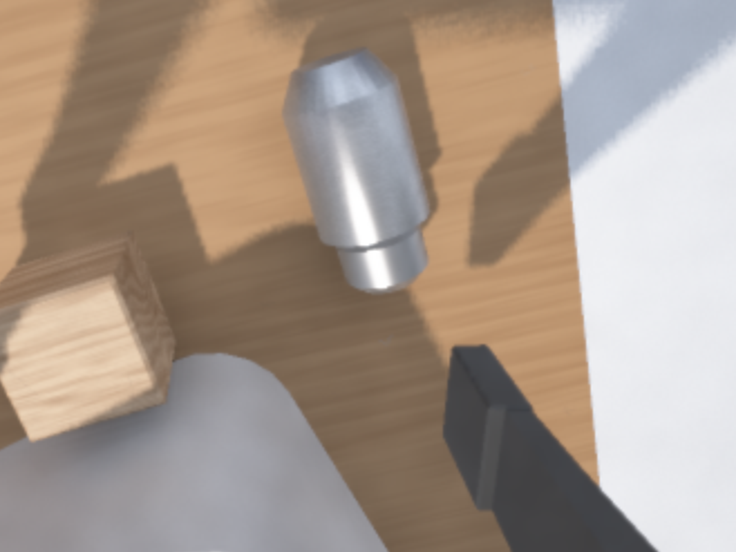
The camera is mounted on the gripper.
Q1. does the block at [79, 336] sit further than 6 centimeters away from the lens
A1. Yes

Q2. Okay, how far behind the spot at [370, 170] does the spot at [719, 251] sit? Report lengths in cm.
A2. 5.2

Q3. What depth would a depth sensor at the camera report for the plug at [359, 166]? Report lengths in cm.
A3. 12.8

Q4. Does the spot at [233, 360] fall at a range of less than 10 centimeters from the camera?
A4. No

Q5. So which is further, the spot at [296, 278] or the spot at [211, 59]?
A5. spot at [296, 278]

